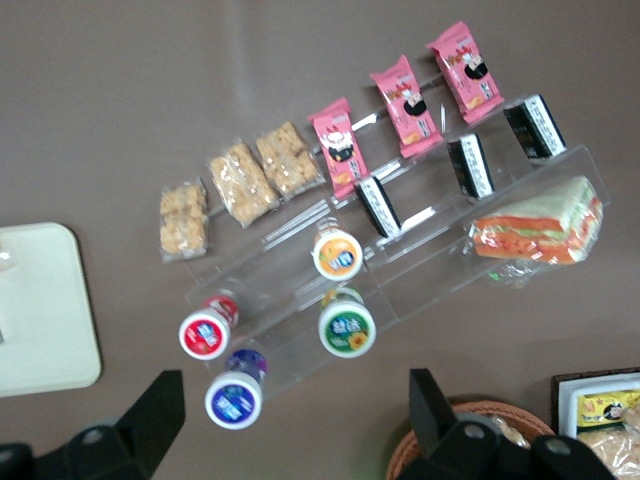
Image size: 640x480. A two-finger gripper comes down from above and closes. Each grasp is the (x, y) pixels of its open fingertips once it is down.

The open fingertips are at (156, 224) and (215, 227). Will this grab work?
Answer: Yes

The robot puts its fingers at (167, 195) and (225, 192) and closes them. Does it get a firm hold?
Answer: No

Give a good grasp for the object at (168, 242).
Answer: [[157, 225], [213, 217]]

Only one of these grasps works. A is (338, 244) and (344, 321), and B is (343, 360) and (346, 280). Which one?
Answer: B

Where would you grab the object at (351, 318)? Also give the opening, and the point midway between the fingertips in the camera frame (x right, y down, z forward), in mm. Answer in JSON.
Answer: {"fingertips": [[310, 328], [380, 313]], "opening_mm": 76, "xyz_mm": [22, 86, 412]}

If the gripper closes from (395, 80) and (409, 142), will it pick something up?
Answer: No

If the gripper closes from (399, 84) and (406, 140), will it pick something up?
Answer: No

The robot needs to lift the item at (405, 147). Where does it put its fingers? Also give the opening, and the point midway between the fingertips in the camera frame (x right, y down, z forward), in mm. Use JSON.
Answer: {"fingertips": [[376, 122], [430, 105]], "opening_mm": 81, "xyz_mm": [112, -179, 544]}

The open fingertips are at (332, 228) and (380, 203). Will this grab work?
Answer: No

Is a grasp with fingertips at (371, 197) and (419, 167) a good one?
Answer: No

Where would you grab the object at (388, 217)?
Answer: [[357, 216], [393, 196]]

